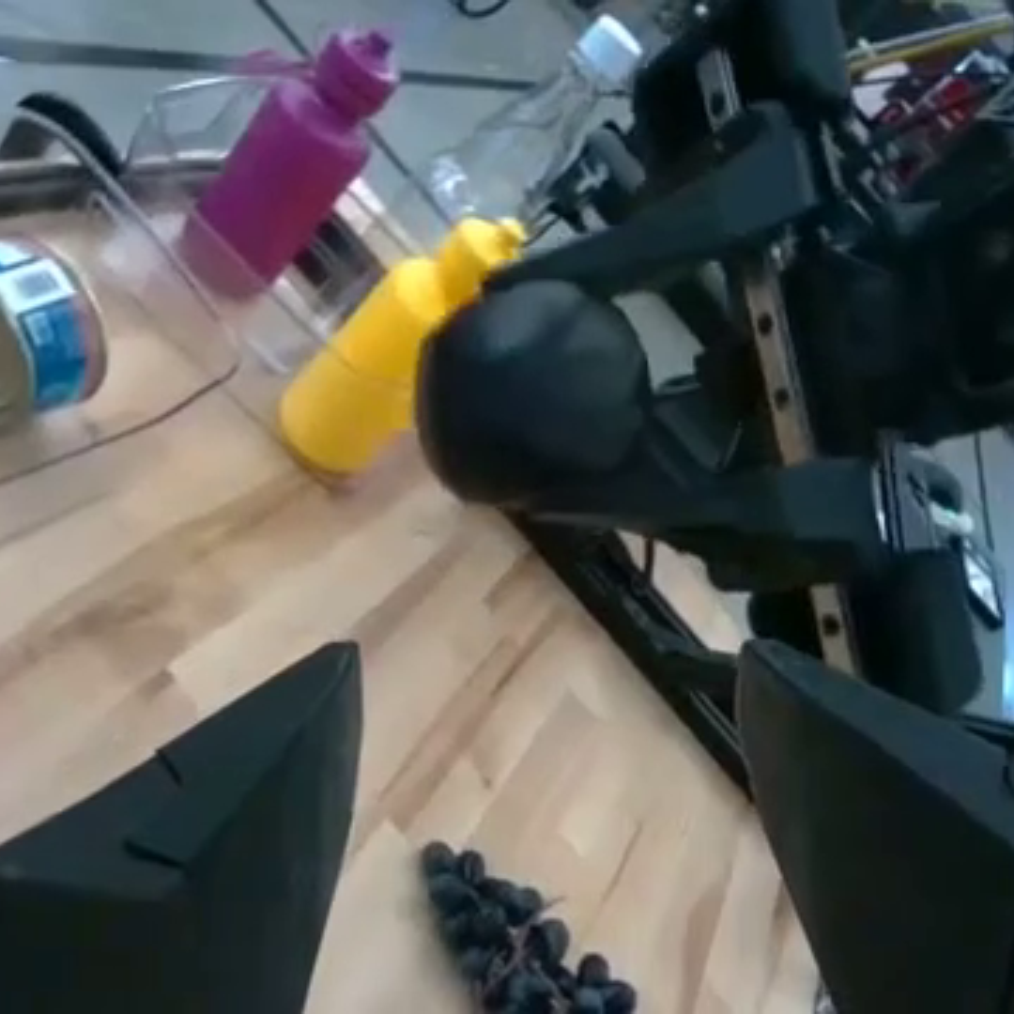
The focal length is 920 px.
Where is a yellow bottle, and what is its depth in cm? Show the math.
Position in the image: (345, 404)
Edge pixels: (304, 457), (508, 220)
Span in the image = √((508 - 304)² + (457 - 220)²) = 313 px
Real span ≈ 19.3 cm
Depth = focal length · real span / span in the image = 920 · 19.3 / 313 = 56.7 cm
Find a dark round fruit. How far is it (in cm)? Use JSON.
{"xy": [440, 857], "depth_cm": 46.9}
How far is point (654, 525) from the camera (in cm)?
21.5
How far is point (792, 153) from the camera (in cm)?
21.3
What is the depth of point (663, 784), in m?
0.648
